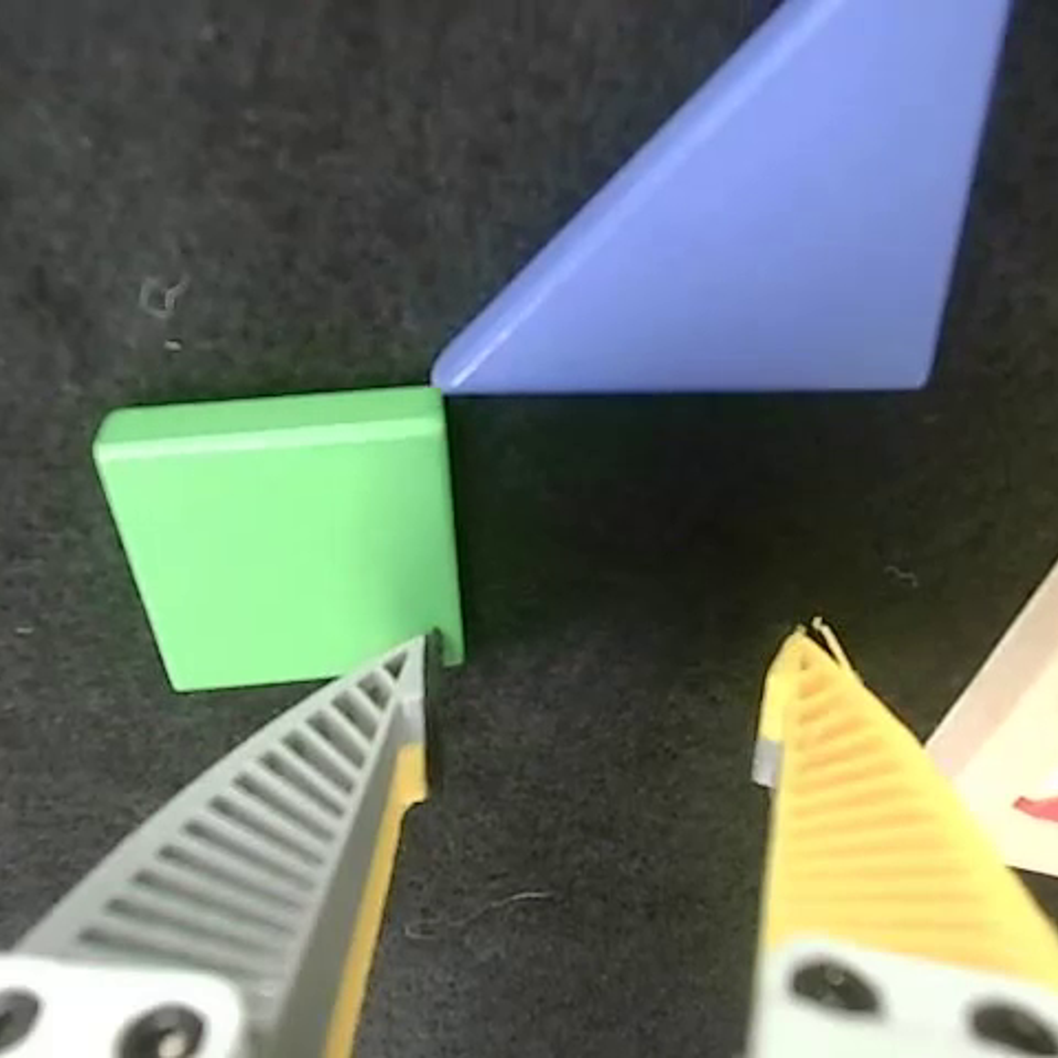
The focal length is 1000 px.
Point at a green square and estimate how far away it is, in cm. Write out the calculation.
Location: (283, 523)
Opposite edges: (127, 552), (452, 526)
Apparent size = √((452 − 127)² + (552 − 526)²) = 326 px
Physical size ≈ 3.5 cm
Depth = focal length × physical size / apparent size = 1000 × 3.5 / 326 = 10.7 cm
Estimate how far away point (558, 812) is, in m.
0.142
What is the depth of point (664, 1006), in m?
0.169
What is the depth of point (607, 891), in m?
0.152
